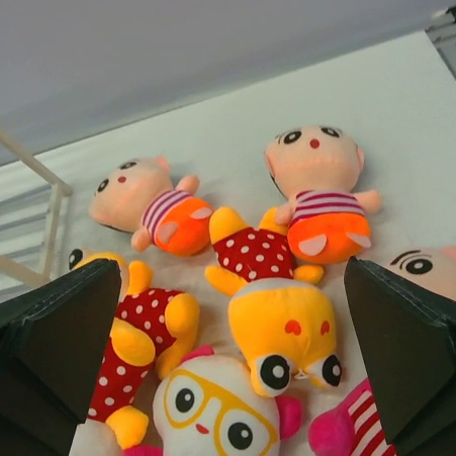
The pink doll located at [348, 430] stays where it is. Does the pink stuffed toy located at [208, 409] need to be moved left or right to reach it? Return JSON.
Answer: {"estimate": "right"}
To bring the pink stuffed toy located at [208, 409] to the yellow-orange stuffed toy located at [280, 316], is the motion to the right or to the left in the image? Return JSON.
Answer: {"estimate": "right"}
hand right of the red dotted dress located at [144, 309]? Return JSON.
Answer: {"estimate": true}
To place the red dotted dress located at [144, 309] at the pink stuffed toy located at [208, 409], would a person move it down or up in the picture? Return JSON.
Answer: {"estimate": "down"}
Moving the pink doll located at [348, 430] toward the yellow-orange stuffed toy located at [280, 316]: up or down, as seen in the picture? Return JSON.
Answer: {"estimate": "up"}
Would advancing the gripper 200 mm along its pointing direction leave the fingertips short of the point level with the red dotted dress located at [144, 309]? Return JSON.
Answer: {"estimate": false}
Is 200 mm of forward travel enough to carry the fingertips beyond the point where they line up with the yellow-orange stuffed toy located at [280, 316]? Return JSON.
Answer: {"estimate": true}
